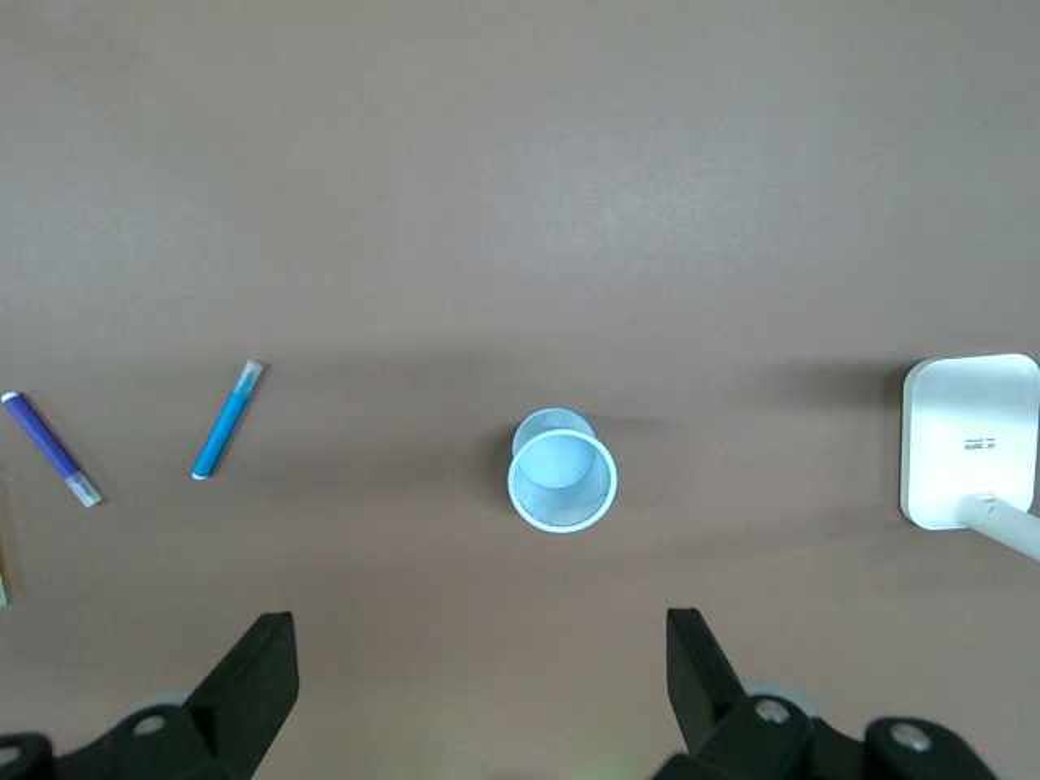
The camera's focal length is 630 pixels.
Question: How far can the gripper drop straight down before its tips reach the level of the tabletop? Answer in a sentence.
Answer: The fingertips are 44.4 centimeters off the tabletop.

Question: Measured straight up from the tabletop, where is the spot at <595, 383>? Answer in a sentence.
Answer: Measured up from the tabletop, the spot at <595, 383> is at 0.0 centimeters.

